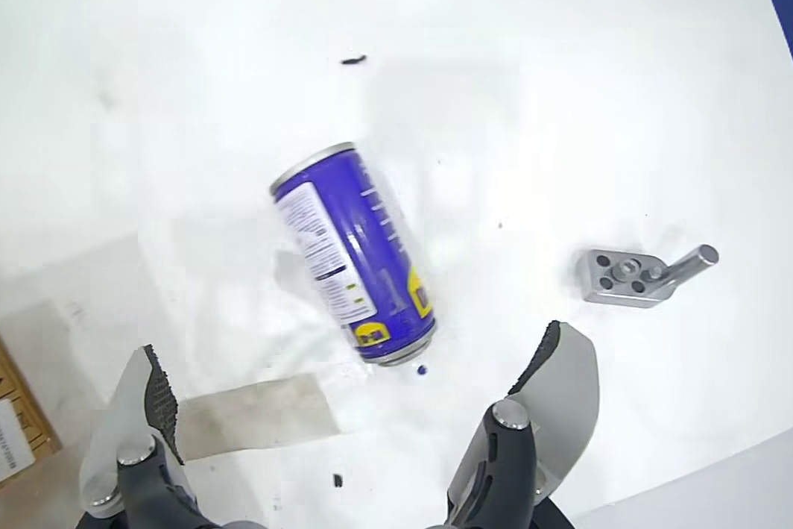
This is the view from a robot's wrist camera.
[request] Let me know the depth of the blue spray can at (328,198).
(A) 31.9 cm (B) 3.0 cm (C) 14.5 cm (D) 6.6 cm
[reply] C
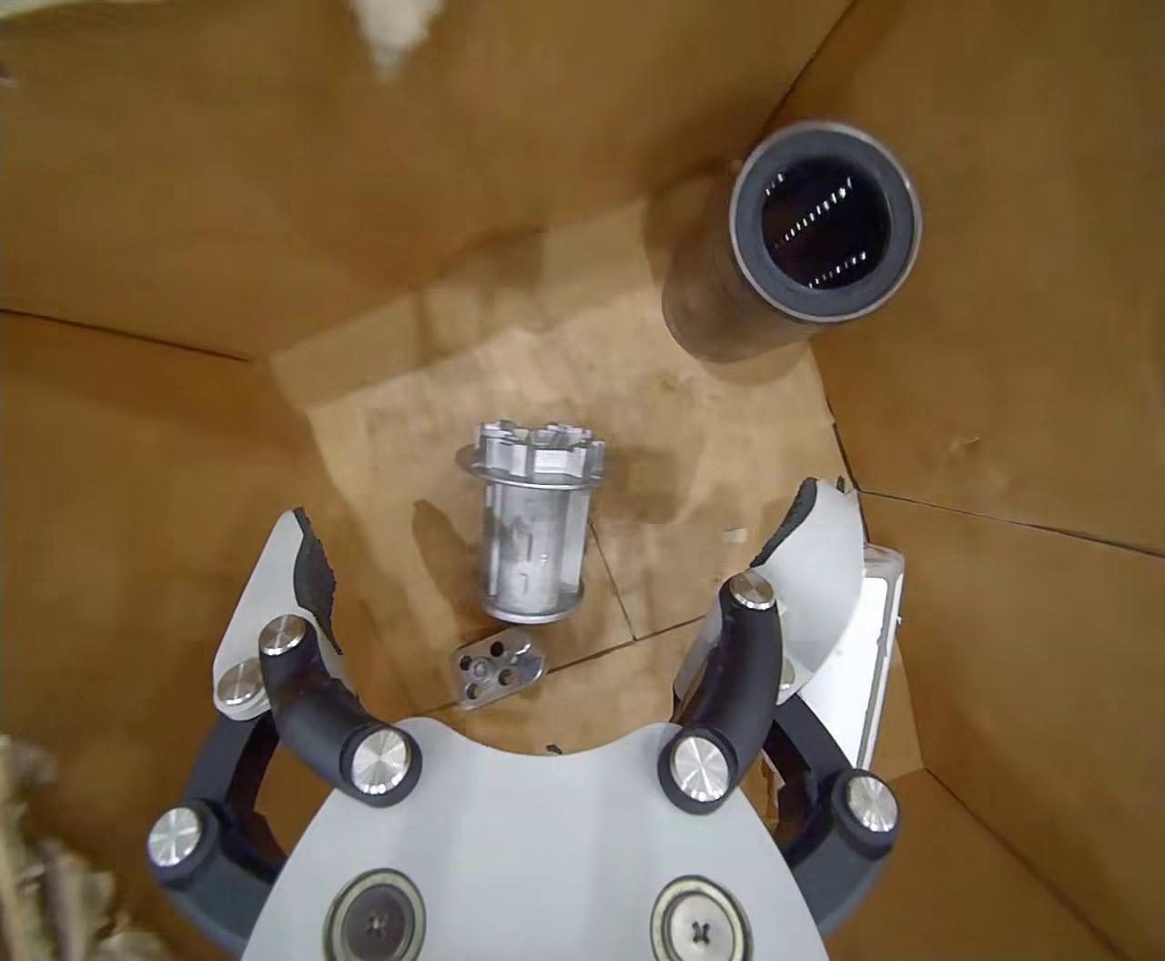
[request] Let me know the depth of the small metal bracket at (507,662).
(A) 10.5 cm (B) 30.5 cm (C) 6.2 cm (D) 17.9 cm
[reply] D
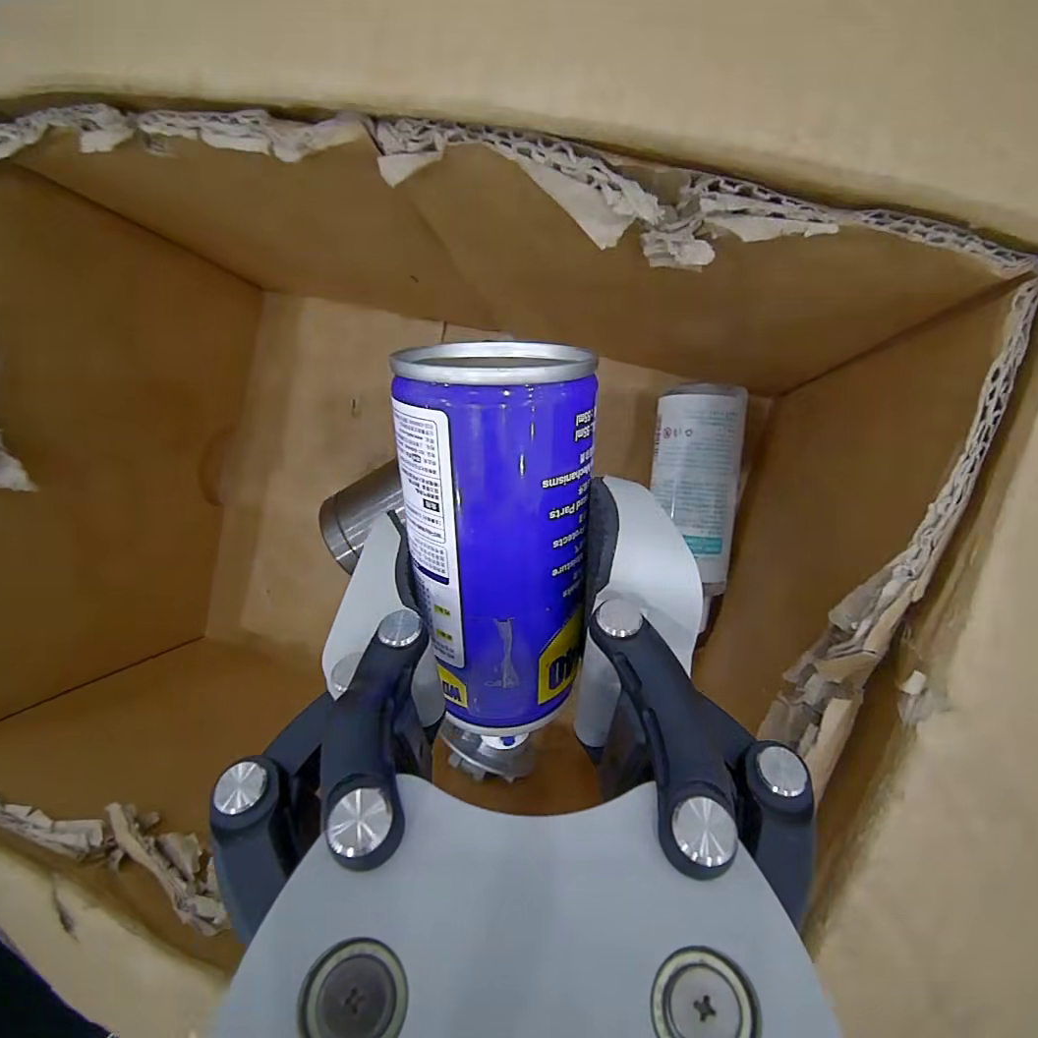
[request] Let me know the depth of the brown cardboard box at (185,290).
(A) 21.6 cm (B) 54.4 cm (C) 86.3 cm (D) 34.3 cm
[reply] A
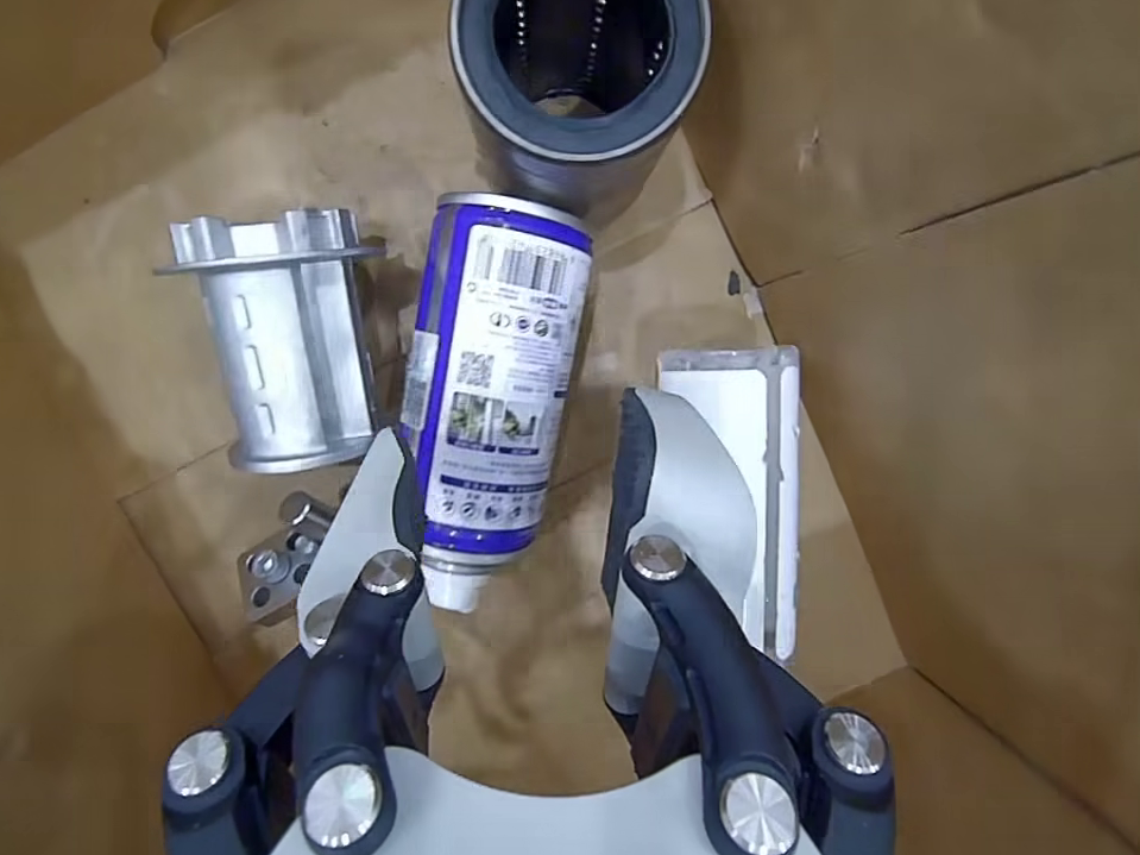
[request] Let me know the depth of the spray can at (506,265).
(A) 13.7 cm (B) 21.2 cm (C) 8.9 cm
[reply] A
